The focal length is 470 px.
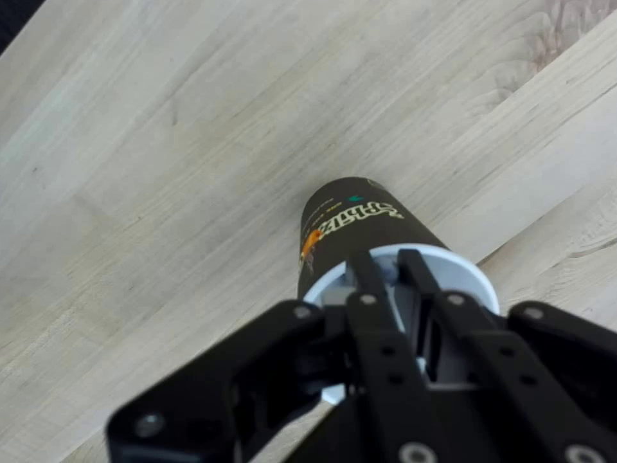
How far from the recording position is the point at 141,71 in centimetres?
23.6

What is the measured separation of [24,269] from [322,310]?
237 mm

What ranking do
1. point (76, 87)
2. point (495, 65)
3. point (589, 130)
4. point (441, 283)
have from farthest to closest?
point (589, 130) > point (495, 65) > point (76, 87) > point (441, 283)

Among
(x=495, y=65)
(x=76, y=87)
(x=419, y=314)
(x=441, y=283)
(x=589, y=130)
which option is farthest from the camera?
(x=589, y=130)

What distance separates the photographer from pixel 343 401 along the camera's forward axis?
0.306 feet

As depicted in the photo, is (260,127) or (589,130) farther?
(589,130)

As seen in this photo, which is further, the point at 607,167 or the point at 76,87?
the point at 607,167

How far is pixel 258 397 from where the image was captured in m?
0.10

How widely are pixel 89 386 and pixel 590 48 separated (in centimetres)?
38.0

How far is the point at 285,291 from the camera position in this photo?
0.31 m

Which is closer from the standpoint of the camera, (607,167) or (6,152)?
(6,152)

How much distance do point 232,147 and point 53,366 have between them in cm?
20.0

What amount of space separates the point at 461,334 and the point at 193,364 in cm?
6.1

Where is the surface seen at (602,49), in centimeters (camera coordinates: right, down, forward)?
(16.0, -9.9, 26.1)

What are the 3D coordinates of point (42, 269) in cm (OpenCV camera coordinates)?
(-16.1, 2.3, 28.2)

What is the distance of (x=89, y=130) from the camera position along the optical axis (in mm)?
247

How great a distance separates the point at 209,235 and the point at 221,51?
0.11m

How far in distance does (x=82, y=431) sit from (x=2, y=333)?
10.3cm

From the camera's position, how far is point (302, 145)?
265mm

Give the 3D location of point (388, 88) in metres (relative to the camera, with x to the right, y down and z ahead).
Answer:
(0.043, -0.077, 0.256)

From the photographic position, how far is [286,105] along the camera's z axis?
0.25m

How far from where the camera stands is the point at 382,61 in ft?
0.81

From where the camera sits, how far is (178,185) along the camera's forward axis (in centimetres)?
26.7
